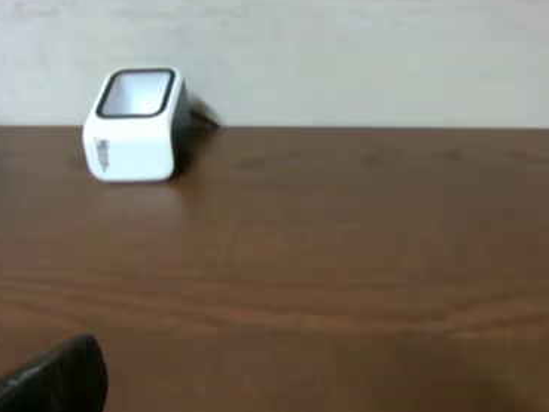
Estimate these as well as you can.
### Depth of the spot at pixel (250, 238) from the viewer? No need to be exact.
0.42 m

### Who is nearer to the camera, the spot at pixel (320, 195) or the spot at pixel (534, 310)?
the spot at pixel (534, 310)

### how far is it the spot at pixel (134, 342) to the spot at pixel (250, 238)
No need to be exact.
0.13 m

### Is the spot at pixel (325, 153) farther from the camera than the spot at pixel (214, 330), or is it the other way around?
the spot at pixel (325, 153)

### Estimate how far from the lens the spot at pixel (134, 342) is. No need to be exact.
0.33 m

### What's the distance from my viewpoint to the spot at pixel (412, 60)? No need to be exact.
0.55 m

